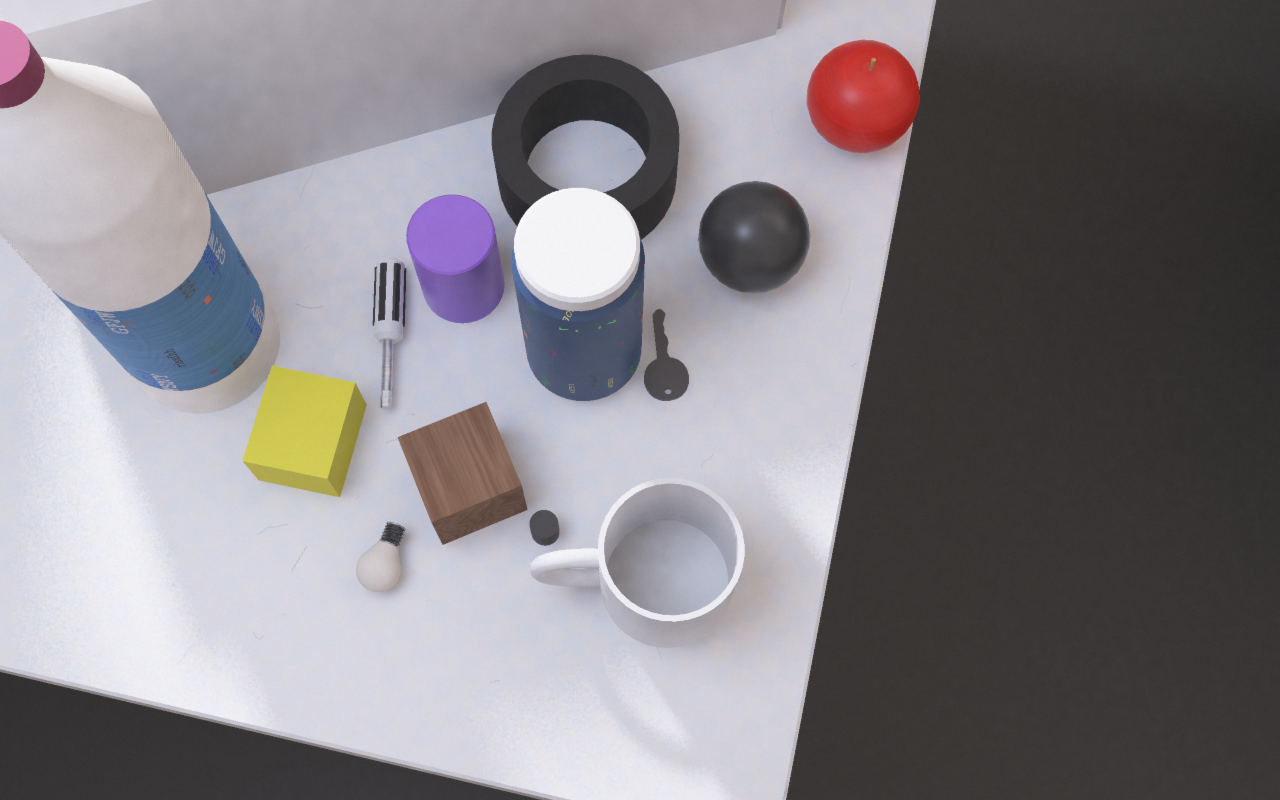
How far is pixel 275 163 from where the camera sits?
88.9 centimetres

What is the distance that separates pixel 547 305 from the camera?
733 mm

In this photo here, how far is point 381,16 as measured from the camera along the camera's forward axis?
2.585ft

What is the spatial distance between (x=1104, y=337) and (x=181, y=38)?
3.777 ft

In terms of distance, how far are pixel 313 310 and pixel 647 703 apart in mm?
304

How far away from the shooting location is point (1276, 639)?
1513mm

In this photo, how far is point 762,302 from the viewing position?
0.878m

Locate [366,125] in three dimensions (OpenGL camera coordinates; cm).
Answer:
(-16.4, 16.5, -88.2)

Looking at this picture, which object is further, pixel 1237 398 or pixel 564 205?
pixel 1237 398

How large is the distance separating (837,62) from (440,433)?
0.320 meters

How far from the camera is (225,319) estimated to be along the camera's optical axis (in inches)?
30.31

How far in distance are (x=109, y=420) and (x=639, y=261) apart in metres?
0.335

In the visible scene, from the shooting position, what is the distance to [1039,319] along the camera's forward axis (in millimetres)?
1626

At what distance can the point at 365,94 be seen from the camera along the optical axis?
851mm

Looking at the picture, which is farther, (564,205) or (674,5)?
(674,5)

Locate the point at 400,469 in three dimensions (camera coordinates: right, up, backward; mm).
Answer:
(-137, -40, -841)

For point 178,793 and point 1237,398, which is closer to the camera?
point 178,793
